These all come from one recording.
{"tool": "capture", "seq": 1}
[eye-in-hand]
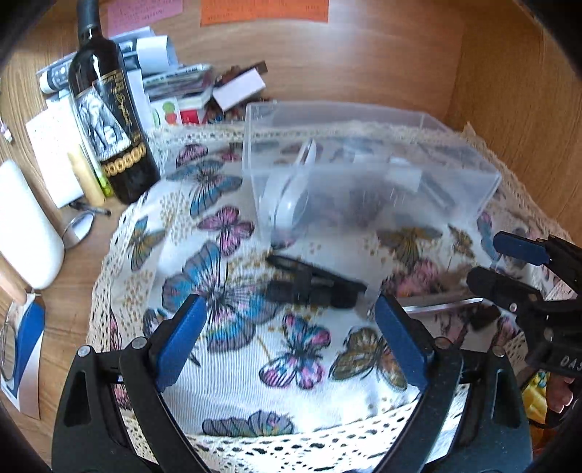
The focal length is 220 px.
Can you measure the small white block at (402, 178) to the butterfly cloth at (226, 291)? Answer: 0.151 meters
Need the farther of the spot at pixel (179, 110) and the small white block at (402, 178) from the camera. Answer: the spot at pixel (179, 110)
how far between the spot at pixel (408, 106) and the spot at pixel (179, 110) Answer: 0.433 meters
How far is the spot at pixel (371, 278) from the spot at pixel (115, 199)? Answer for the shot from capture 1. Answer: 0.325 meters
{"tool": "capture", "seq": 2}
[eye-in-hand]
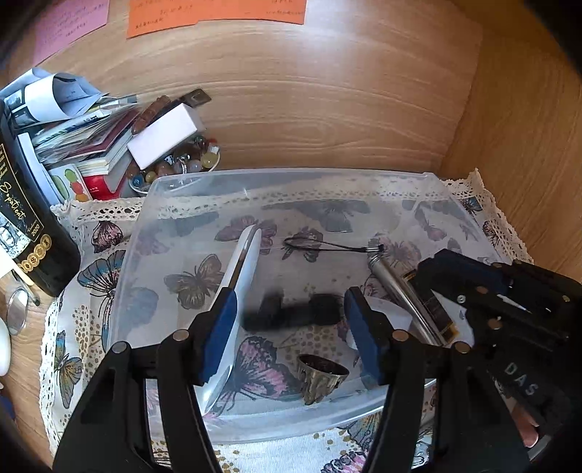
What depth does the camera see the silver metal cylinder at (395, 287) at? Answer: 0.173 meters
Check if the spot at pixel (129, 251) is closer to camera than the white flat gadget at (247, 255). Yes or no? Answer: yes
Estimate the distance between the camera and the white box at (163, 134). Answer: 0.171 meters
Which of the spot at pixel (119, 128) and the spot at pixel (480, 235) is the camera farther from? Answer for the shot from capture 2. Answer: the spot at pixel (480, 235)
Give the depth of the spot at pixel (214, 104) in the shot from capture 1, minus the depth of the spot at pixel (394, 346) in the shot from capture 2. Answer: 0.204 meters
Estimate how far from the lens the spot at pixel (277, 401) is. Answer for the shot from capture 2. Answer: 0.114 meters
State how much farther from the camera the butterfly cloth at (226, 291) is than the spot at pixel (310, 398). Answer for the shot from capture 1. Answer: 0.048 meters
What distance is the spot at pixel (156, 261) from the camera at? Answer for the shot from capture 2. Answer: 0.173 meters
